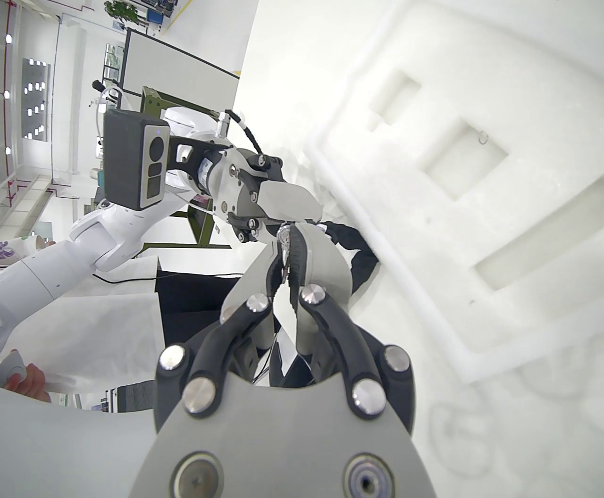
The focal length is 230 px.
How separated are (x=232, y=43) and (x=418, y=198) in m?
2.767

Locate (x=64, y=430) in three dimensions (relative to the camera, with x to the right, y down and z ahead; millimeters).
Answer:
(-288, 243, 247)

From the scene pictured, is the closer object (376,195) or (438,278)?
(438,278)

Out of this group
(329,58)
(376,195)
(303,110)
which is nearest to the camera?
(376,195)

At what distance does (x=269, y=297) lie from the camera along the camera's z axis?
0.293 ft

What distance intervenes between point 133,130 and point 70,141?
692.0cm

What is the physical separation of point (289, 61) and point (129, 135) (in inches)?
13.92

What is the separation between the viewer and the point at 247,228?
0.212 m

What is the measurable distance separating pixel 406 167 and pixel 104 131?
0.779ft

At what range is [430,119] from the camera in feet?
0.620

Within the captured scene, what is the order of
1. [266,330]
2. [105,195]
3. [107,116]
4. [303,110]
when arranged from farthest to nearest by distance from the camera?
[303,110], [105,195], [107,116], [266,330]

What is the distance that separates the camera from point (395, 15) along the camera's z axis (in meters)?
0.202

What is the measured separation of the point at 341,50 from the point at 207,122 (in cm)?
20.4

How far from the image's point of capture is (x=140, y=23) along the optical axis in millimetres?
4027

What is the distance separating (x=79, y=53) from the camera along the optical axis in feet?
13.320

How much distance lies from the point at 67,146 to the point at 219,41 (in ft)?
15.741

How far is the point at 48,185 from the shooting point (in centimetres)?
477.0

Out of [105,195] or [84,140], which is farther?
[84,140]

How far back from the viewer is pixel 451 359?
0.171 meters

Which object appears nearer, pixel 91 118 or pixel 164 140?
pixel 164 140

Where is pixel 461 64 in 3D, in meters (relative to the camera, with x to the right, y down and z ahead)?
(0.136, -0.141, 0.167)

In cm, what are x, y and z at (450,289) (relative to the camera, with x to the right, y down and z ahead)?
(12.8, 4.2, 17.7)

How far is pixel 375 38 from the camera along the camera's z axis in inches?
8.57
